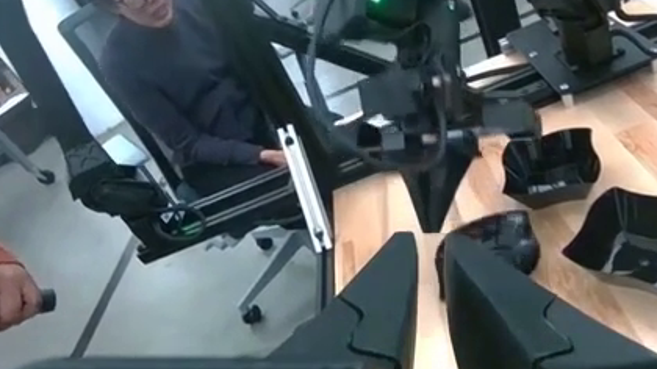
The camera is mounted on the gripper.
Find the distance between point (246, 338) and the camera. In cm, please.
Estimated at 164.5 centimeters.
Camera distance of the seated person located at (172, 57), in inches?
Looks like 49.5 inches.
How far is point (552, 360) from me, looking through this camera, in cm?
5.6 centimeters or so.
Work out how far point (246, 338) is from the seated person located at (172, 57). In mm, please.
roughly 889 millimeters
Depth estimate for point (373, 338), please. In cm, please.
Estimated at 6.3 centimeters.
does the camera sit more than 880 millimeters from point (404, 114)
No
